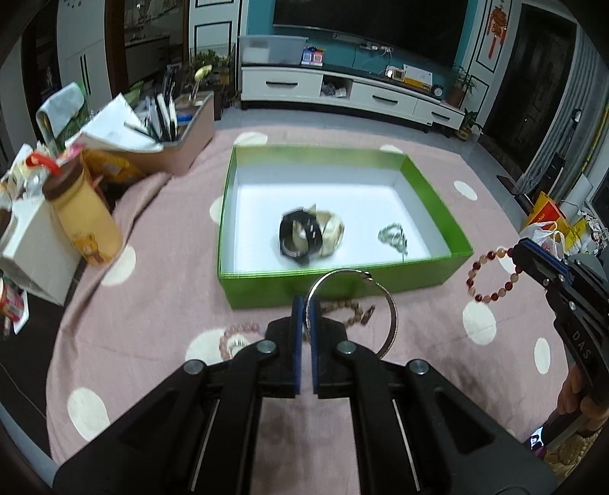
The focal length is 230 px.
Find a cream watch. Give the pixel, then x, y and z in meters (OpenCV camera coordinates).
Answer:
(331,229), at (0.031, -0.014, 0.264)

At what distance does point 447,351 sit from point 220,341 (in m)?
0.26

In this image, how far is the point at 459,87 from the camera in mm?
1574

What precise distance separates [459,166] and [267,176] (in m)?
0.54

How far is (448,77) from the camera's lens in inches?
62.21

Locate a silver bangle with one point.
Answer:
[392, 305]

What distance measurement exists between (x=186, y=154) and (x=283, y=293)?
30.5 cm

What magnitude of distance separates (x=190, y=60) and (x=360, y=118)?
59.48 inches

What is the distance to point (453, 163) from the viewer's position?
53.4cm

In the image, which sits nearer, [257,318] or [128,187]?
[257,318]

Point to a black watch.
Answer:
(295, 234)

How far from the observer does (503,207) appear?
1.31 meters

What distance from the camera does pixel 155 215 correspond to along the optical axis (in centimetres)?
29.9

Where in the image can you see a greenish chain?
(394, 236)

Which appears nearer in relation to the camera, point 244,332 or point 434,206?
point 244,332

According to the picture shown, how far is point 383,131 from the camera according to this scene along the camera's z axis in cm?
166.2

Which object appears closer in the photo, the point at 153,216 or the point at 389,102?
the point at 153,216

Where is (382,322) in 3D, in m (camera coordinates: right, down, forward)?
(0.088, 0.091, 0.243)

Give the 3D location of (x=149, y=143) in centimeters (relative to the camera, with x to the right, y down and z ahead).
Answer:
(-24.9, -15.7, 29.0)

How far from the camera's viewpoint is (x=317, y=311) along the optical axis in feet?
0.34

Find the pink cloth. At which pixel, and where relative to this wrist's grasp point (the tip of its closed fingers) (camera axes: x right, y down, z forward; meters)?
(152, 305), offset (-0.172, 0.038, 0.087)

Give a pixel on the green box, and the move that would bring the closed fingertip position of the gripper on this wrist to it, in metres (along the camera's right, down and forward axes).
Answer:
[343, 284], offset (0.038, 0.007, 0.092)

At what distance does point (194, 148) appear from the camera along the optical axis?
37.7 cm
